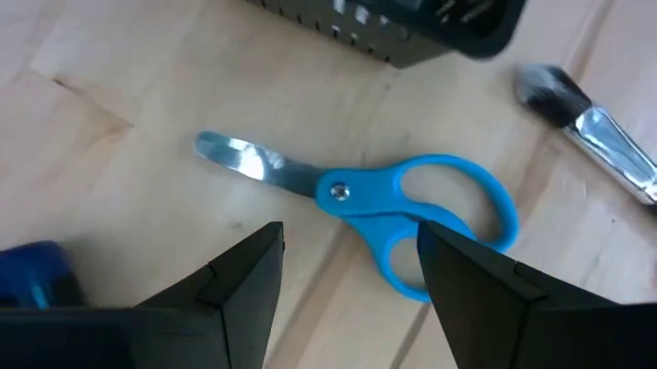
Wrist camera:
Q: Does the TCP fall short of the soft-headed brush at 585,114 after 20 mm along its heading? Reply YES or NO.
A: YES
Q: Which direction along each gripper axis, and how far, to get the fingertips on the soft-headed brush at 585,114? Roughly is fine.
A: 9 cm right / 4 cm up / 4 cm forward
